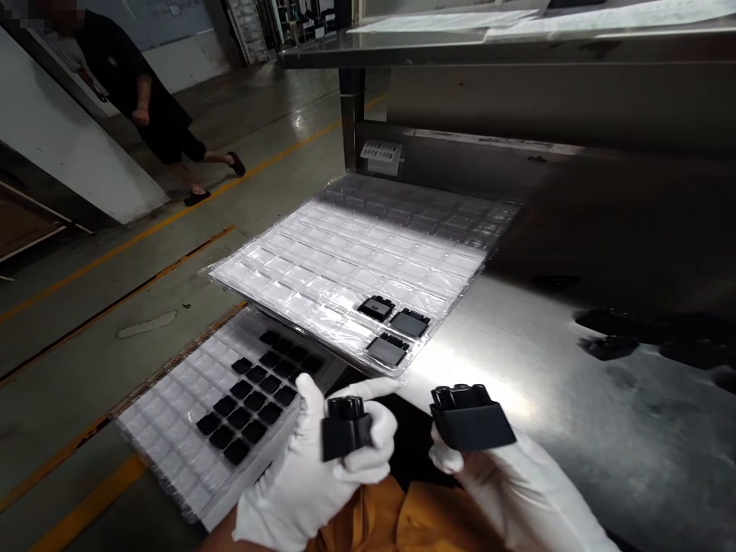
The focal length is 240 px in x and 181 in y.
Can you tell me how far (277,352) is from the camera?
0.72 metres

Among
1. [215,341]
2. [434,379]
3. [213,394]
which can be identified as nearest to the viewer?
[434,379]

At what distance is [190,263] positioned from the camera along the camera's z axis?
1518mm

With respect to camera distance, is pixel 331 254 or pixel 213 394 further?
pixel 213 394

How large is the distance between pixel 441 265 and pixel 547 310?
0.765 ft

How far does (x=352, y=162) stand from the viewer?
684 millimetres

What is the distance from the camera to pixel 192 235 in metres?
1.68

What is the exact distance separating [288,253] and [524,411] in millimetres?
532

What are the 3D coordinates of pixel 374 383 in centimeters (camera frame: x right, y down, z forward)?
(0.4, 13.5, 23.5)

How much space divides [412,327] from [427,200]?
1.379 ft

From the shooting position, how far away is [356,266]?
501mm

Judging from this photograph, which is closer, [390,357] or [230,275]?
[390,357]

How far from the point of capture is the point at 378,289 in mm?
465

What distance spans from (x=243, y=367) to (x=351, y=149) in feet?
2.92

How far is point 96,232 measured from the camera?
1704 mm

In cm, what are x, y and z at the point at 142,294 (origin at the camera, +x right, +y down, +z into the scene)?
(-157.8, 16.9, 141.7)

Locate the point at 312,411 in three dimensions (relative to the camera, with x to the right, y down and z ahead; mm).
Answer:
(-43, 138, 180)

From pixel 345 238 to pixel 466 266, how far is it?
0.822ft

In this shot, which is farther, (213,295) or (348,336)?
(213,295)

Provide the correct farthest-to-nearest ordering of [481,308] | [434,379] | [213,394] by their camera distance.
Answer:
1. [213,394]
2. [481,308]
3. [434,379]

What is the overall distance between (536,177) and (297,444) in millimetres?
713

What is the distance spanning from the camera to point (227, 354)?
71.9cm

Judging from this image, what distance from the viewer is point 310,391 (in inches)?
7.38
